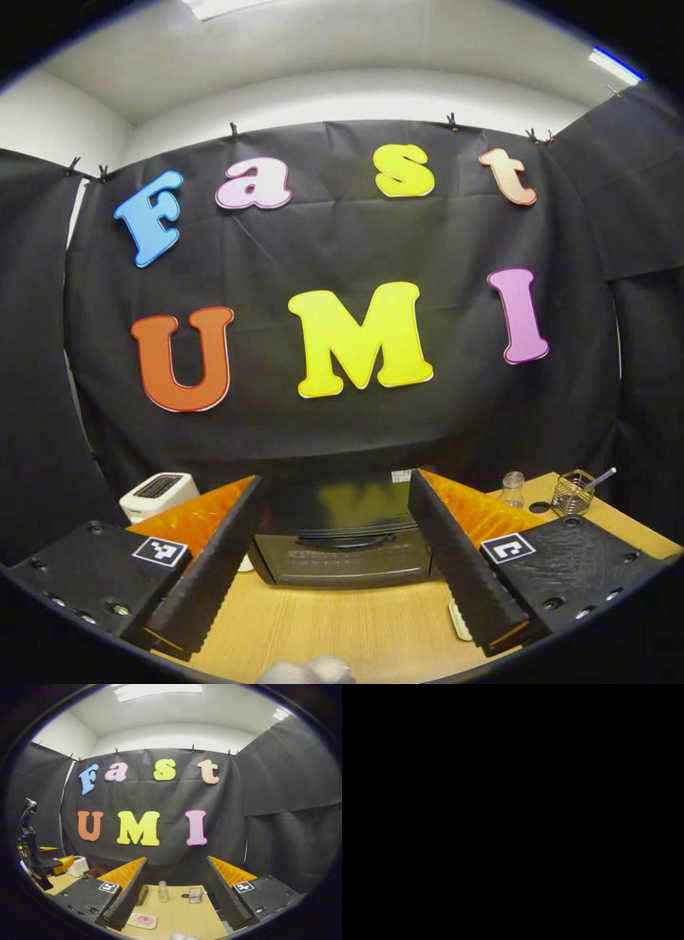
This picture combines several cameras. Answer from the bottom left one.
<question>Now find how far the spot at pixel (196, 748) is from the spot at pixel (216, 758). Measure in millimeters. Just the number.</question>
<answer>293</answer>
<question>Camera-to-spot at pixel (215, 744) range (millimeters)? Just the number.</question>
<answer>1085</answer>
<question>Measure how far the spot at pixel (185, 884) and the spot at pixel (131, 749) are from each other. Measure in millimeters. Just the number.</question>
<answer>1654</answer>
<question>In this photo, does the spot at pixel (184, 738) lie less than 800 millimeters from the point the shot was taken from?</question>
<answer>no</answer>
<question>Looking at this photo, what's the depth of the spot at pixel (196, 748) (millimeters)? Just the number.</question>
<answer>1071</answer>
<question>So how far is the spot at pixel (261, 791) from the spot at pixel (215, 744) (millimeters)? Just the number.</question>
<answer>923</answer>
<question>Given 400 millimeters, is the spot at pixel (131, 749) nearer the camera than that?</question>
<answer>no</answer>
